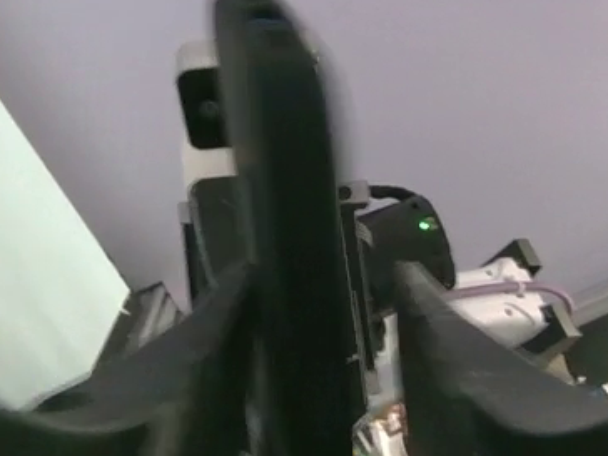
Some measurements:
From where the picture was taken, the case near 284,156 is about 10cm away.
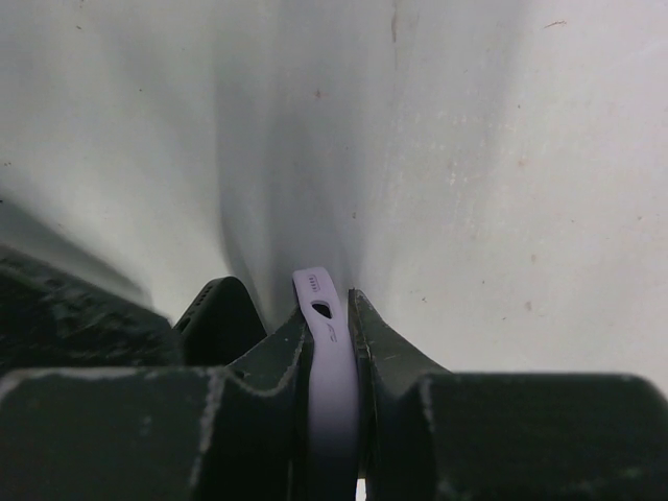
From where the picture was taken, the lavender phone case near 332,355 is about 10cm away.
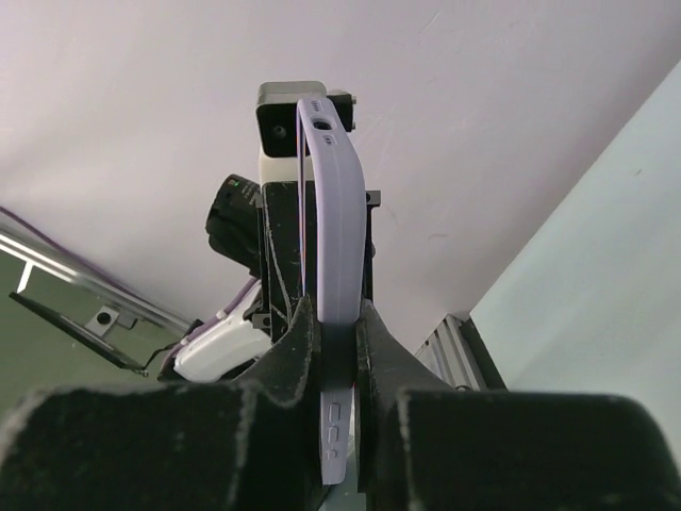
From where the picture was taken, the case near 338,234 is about 11cm away.
